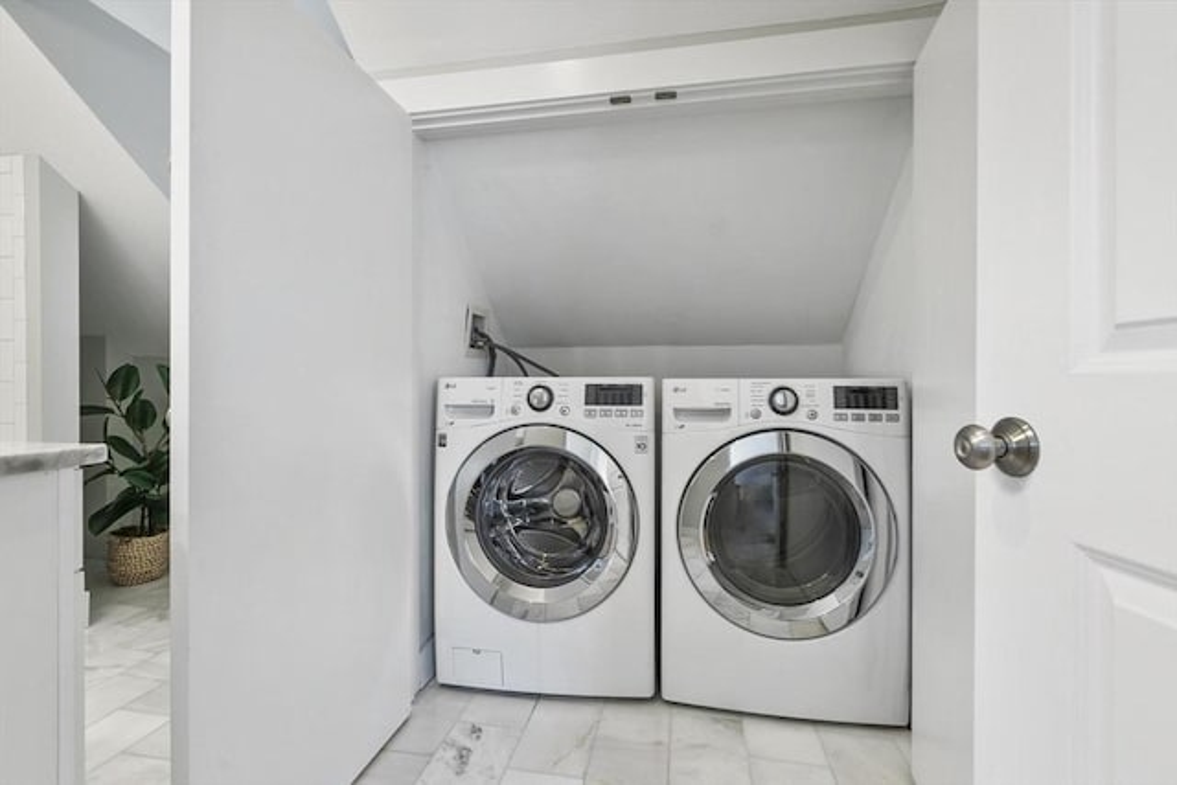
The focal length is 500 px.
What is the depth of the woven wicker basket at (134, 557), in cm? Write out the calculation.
Edges: (107, 557), (169, 557)
Actual span ≈ 28.5 cm
Span in the image = 169 − 107 = 62 px
Distance = focal length × actual span / span in the image = 500 × 28.5 / 62 = 229.8 cm
